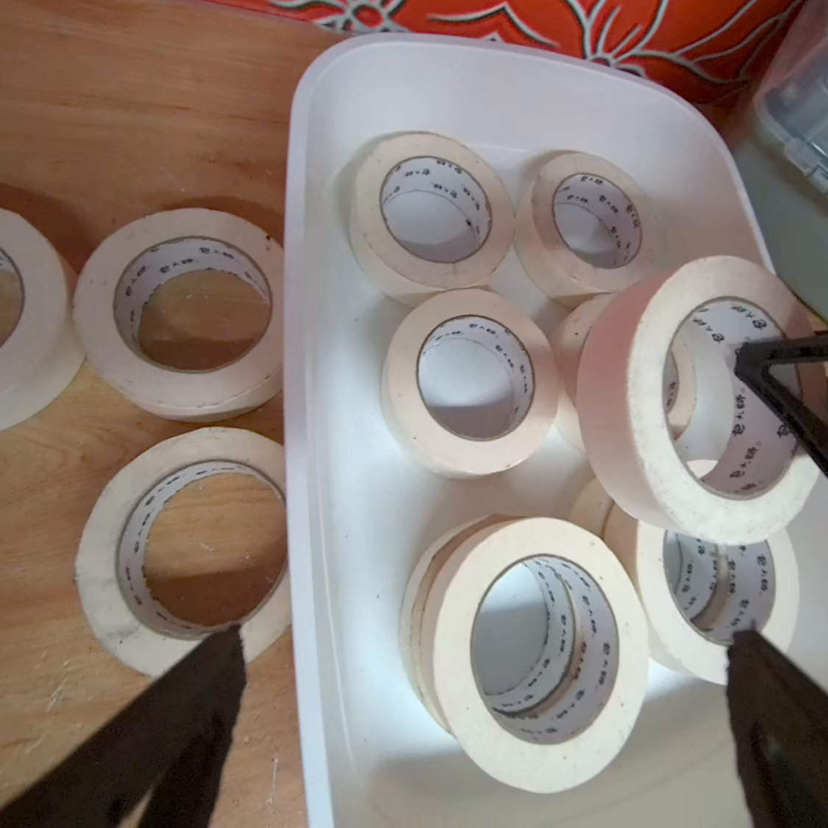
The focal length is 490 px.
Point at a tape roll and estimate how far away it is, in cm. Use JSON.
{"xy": [174, 242], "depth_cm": 29.0}
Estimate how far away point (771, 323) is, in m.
0.230
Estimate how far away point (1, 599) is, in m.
0.246
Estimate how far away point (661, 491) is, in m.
0.204
